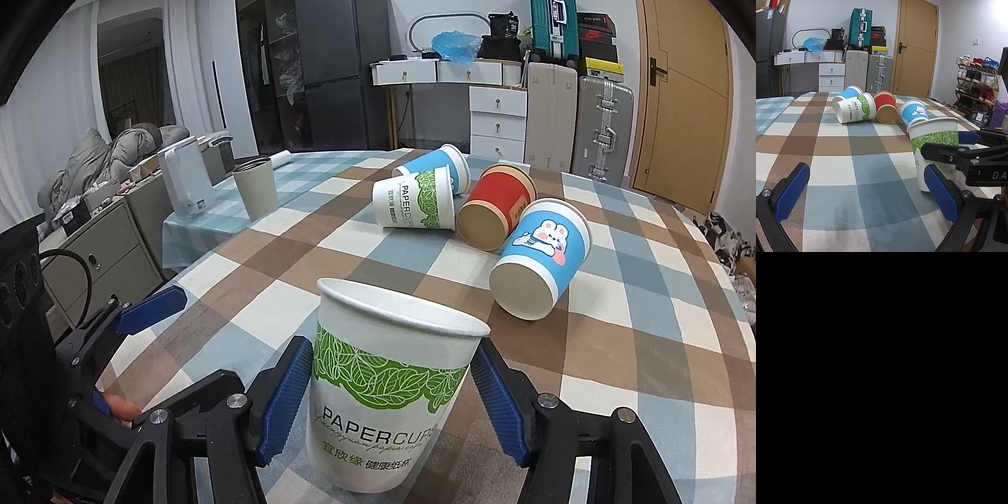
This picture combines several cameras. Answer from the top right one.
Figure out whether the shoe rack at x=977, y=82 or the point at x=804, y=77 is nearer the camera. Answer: the shoe rack at x=977, y=82
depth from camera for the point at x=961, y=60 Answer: ~1.98 meters
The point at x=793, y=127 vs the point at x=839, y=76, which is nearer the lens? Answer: the point at x=793, y=127
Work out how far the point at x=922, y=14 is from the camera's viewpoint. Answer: ~2.16 meters
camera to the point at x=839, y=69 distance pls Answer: ~1.70 meters
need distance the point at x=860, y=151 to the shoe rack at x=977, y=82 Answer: ~2.28 meters
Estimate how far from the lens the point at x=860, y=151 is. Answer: ~0.26 meters
